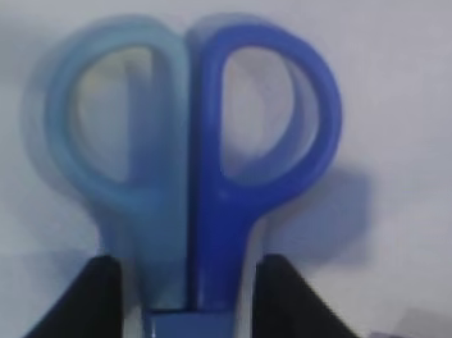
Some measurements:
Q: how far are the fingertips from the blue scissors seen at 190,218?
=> 1.8 centimeters
